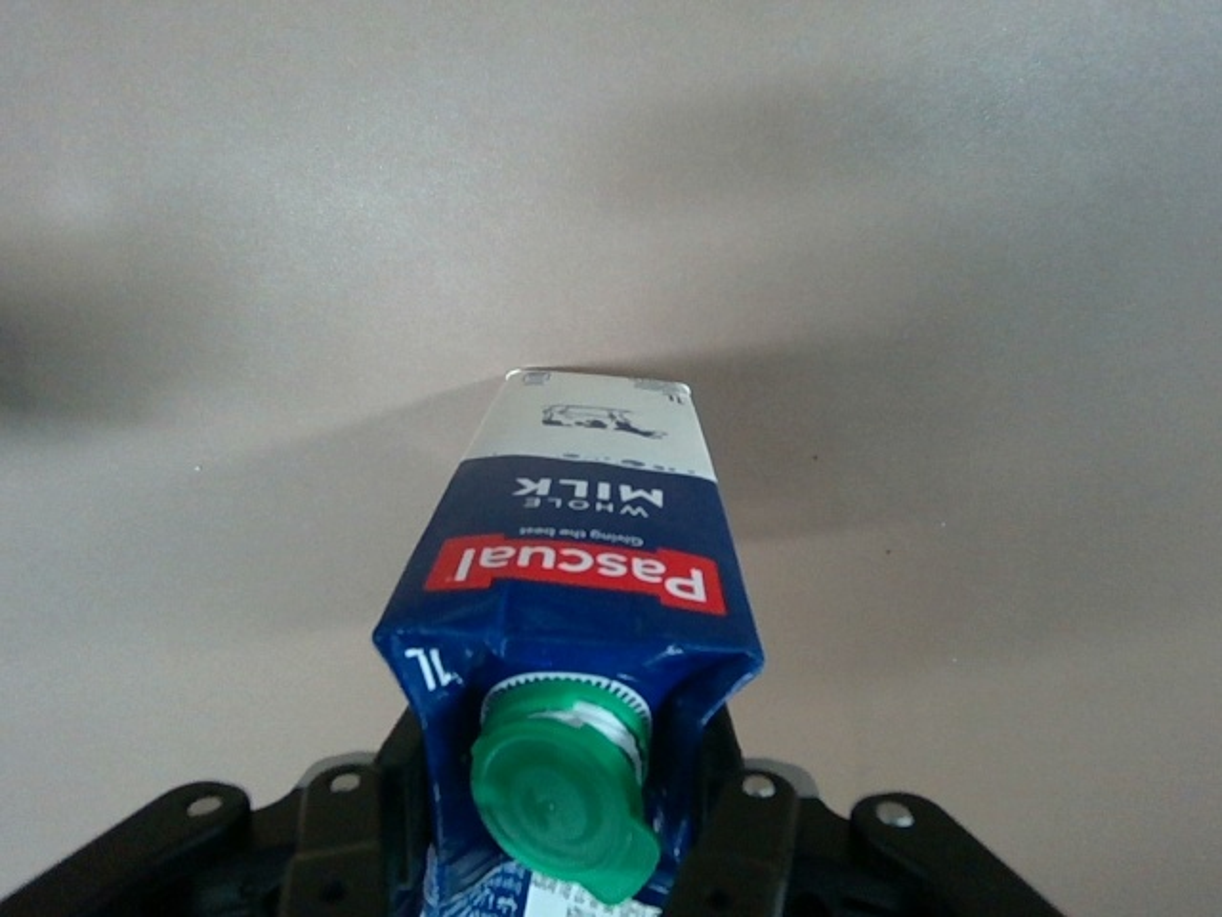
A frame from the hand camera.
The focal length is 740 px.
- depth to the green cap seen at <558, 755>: 12.0 centimetres
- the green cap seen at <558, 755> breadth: 2.9 centimetres
